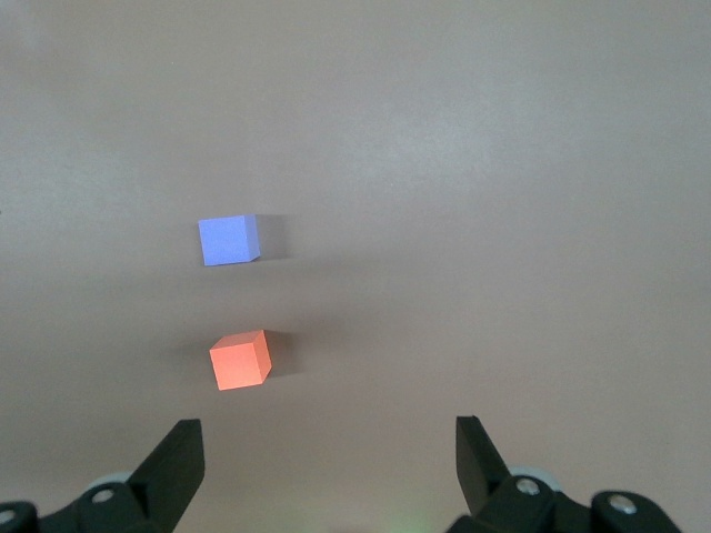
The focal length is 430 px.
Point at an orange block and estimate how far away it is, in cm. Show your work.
Location: (240, 358)
Edge pixels: (212, 366), (270, 354)
Apparent size = √((270 − 212)² + (366 − 354)²) = 59 px
Real size ≈ 8.2 cm
Distance from the camera = focal length × real size ÷ apparent size = 430 × 8.2 ÷ 59 = 59.8 cm
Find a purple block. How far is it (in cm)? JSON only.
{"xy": [227, 239], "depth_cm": 55.0}
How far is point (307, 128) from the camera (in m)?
0.586
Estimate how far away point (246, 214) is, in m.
0.608
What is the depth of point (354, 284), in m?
0.623
